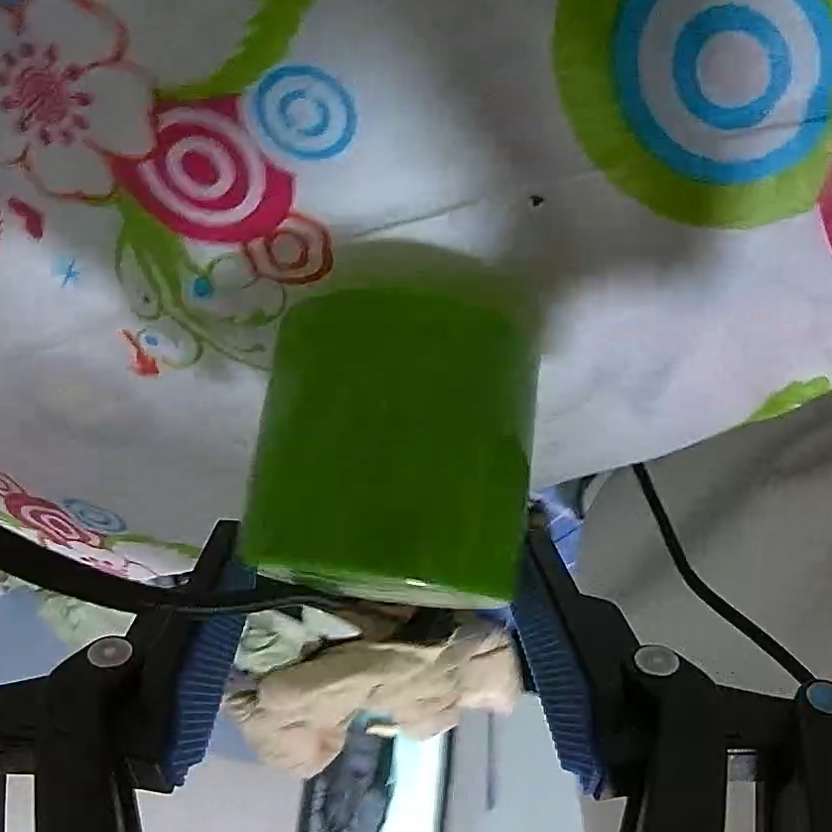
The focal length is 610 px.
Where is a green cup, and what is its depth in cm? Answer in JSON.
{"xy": [394, 448], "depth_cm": 8.4}
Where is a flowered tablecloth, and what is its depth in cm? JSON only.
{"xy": [469, 165], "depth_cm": 8.8}
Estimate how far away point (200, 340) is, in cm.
13.0
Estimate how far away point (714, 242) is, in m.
0.092
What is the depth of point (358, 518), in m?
0.082
